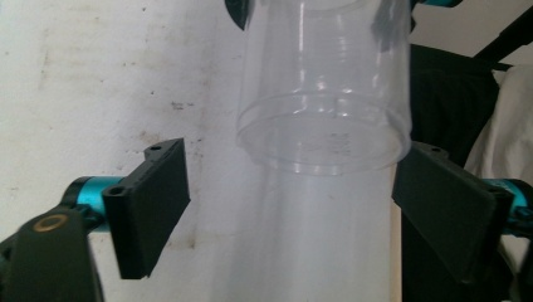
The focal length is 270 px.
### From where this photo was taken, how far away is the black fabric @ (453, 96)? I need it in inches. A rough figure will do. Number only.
14

